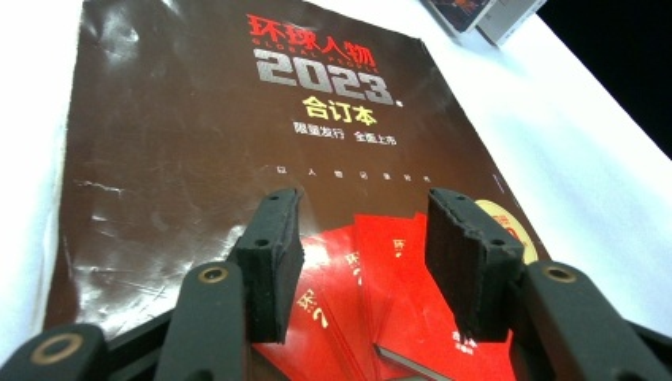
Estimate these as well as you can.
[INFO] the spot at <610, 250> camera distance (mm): 229
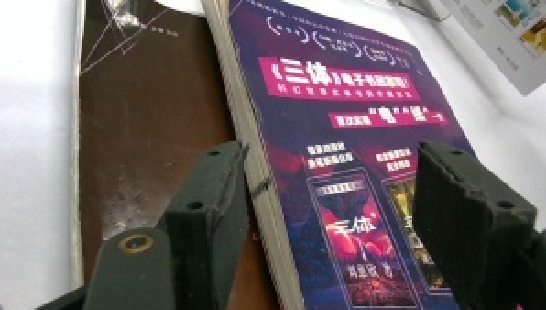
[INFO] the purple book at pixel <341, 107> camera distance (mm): 216
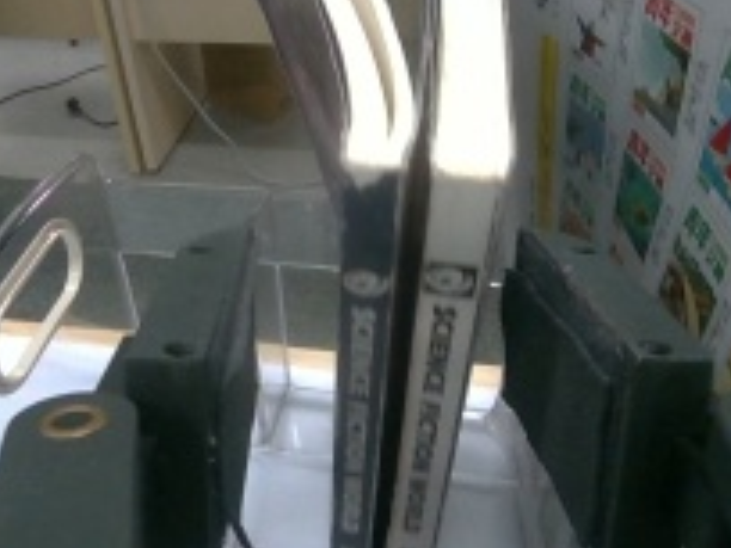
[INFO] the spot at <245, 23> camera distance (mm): 1541
